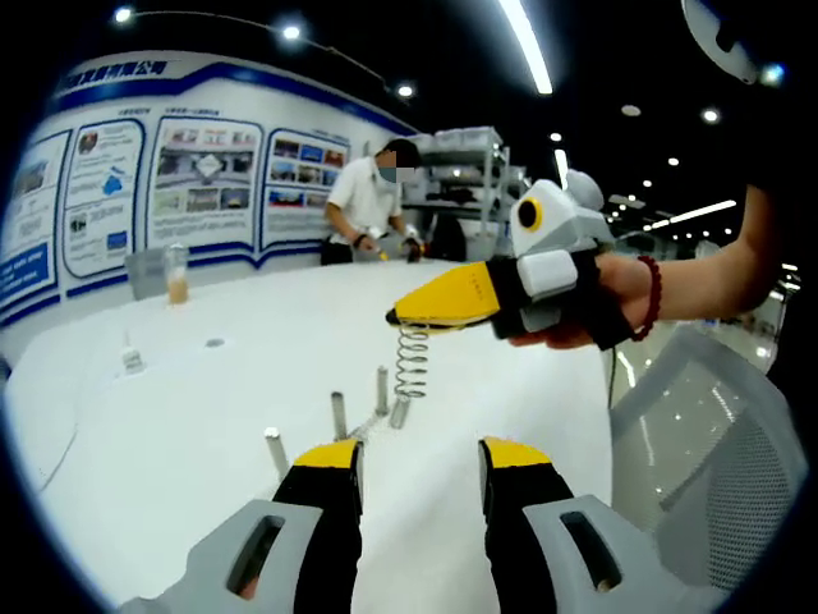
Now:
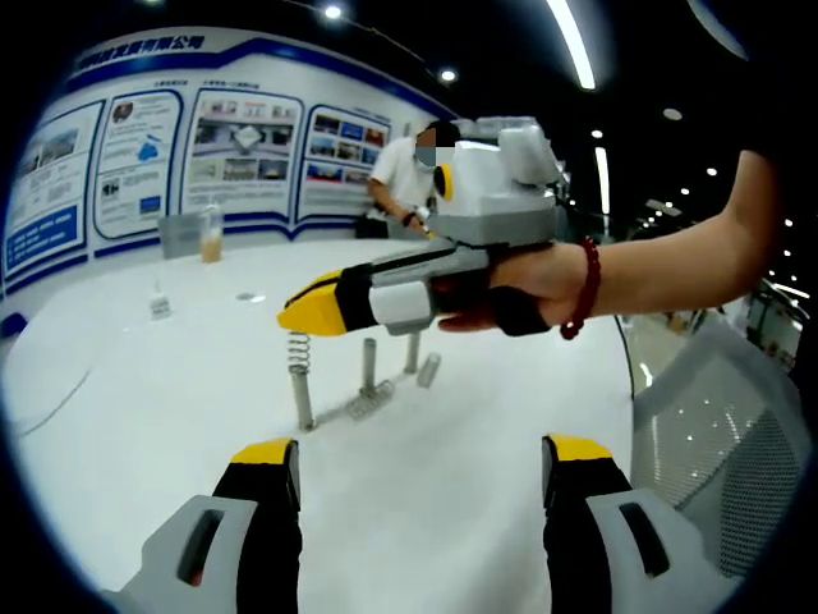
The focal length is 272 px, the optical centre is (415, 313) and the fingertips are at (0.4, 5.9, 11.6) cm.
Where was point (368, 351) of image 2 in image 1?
[337, 402]
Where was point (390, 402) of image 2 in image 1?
[366, 446]
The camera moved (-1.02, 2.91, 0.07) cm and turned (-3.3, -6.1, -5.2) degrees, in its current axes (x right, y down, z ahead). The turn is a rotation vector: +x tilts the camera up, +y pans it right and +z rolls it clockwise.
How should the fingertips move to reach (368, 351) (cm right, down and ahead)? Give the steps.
In image 1: (337, 402)
Lens distortion: too large to triangulate
Depth by eye ≈ 23.0 cm
Right of the camera = (x − centre x) × depth ÷ focal length = (368 − 415) × 23.0 ÷ 272 = -4.0 cm
Down from the camera = (y − centre y) × depth ÷ focal length = (351 − 313) × 23.0 ÷ 272 = 3.2 cm
From the fingertips = (right, down, depth) − fingertips = (-4.0, 3.2, 23.0) − (0.4, 5.9, 11.6) = (-4.4, -2.7, 11.4) cm
Would the fingertips close on that exact spot? no
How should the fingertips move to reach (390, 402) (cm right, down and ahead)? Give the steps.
In image 1: (366, 446)
Lens distortion: too large to triangulate
Depth by eye ≈ 24.5 cm
Right of the camera ≈ -2.4 cm
Down from the camera ≈ 8.4 cm
From the fingertips = (right, down, depth) − fingertips = (-2.4, 8.4, 24.5) − (0.4, 5.9, 11.6) = (-2.8, 2.5, 12.9) cm
Would the fingertips close on that exact spot? no
